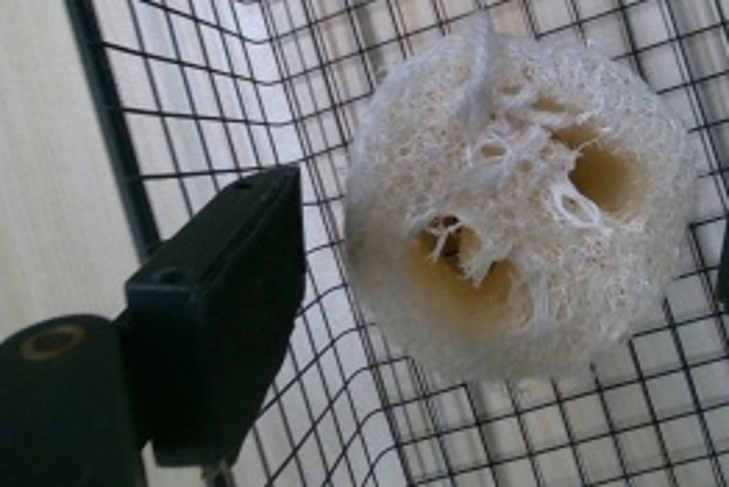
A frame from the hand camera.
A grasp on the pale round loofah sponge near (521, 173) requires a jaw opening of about 0.06 m.
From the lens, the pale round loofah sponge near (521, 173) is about 0.10 m away.
